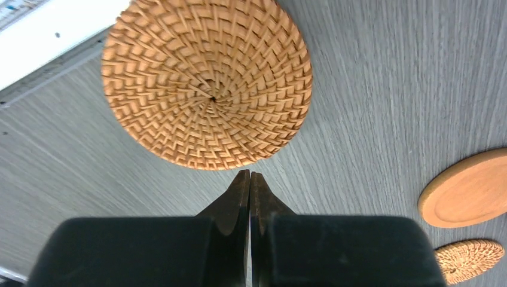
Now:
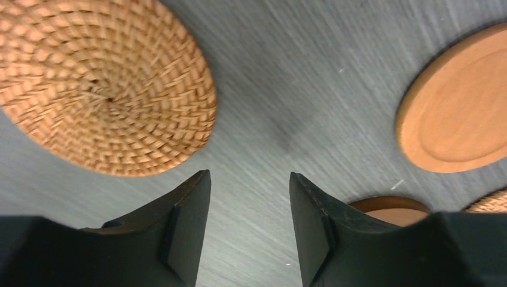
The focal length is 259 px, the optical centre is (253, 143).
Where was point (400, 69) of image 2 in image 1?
[444, 159]
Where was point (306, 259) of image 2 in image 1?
on the gripper
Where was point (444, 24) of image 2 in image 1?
[482, 140]
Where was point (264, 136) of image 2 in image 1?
[336, 181]
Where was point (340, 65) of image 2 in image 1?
[412, 148]
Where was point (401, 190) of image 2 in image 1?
hidden
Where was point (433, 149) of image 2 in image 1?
[439, 211]
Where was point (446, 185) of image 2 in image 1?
[431, 233]
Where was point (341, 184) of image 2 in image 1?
hidden
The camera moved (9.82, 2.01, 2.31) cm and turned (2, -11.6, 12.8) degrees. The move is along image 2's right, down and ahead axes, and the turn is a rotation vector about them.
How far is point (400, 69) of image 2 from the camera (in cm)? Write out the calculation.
Match in image 1: (444, 159)
Lens distortion: small
With the camera's turn undone = (444, 159) rotated by (-2, 11.6, -12.8) degrees = (540, 114)
Shift in x = 540 − 400 = 140 px
Pixels from centre = 540 − 253 = 287 px
Depth = (focal length × move right − pixels from centre × move ahead) ÷ shift = (259 × 9.82 − 287 × 2.31) ÷ 140 = (2543.38 − 662.97) ÷ 140 = 1880.41 ÷ 140 = 13.4 cm
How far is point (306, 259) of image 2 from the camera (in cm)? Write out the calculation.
Match in image 1: it moves with the camera, so can't triangulate
Depth by eye ≈ 10.0 cm
